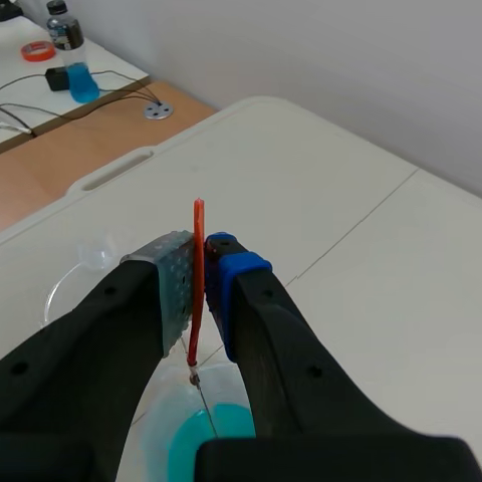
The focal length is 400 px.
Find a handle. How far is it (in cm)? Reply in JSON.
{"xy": [104, 175], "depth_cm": 50.3}
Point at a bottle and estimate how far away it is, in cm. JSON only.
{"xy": [64, 27], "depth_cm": 83.2}
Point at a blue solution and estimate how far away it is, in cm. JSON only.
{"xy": [84, 90], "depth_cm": 96.2}
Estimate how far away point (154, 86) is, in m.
1.021
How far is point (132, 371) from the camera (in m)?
0.090
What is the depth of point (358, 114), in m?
0.674
